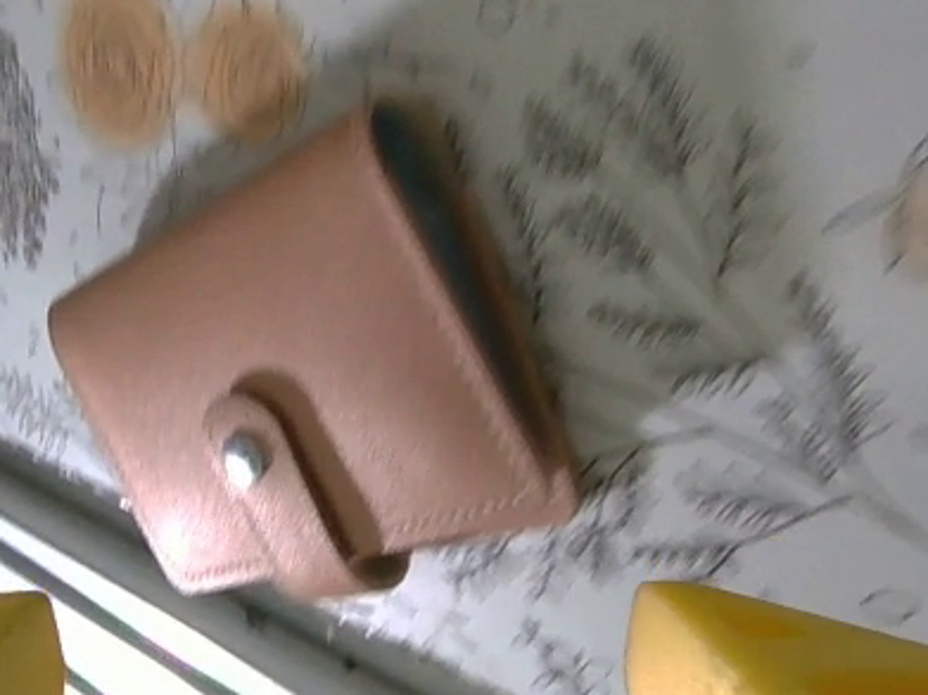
Prompt: To slip past the tan-brown leather card holder at (304, 373) without contact, should the gripper travel along the right or left part of the frame?
Response: right

Prompt: Would turning the camera left swing it toward or away from the tan-brown leather card holder at (304, 373)?
Response: toward

